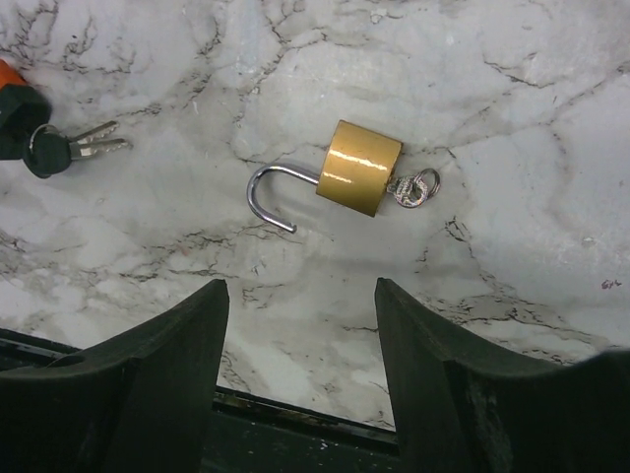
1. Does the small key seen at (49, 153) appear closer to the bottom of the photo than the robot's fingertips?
no
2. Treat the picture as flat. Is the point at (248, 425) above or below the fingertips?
below
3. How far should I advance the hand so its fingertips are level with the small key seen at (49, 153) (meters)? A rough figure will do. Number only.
0.09
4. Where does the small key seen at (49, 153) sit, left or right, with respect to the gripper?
left
